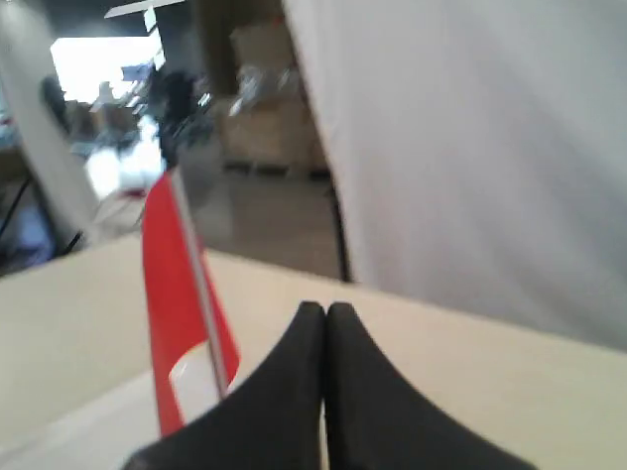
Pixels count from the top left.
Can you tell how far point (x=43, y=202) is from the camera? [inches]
approx. 92.3 in
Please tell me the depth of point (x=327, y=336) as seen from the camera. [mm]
approx. 98 mm
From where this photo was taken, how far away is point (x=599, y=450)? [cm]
approx. 37.9 cm
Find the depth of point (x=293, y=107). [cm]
approx. 367.4 cm
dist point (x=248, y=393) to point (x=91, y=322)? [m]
approx. 0.624 m
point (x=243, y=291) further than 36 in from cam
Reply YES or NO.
NO
